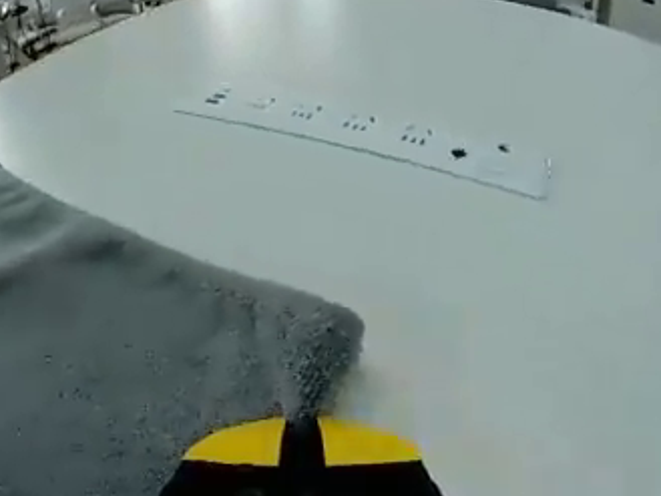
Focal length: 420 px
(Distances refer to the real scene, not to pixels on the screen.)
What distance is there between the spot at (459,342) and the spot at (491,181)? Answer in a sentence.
Taking depth into account, the spot at (459,342) and the spot at (491,181) are 11.4 centimeters apart.
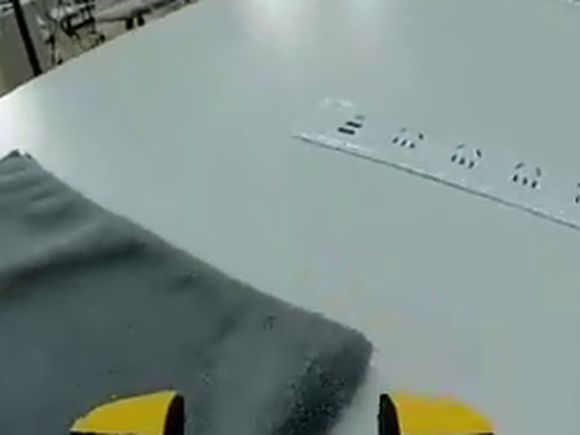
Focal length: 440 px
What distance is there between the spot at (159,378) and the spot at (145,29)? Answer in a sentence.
Taking depth into account, the spot at (159,378) and the spot at (145,29) are 59.7 centimeters apart.
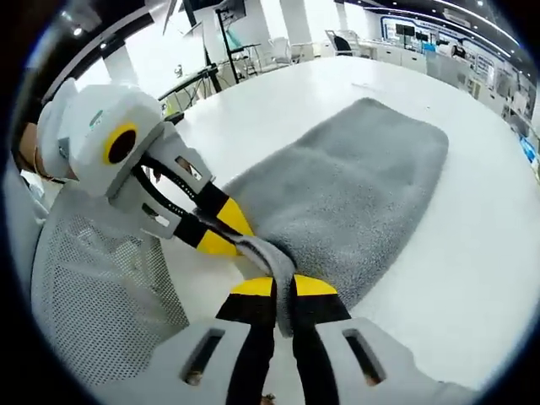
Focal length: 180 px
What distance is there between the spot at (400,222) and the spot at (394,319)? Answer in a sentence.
Taking depth into account, the spot at (400,222) and the spot at (394,319) are 8.8 centimeters apart.
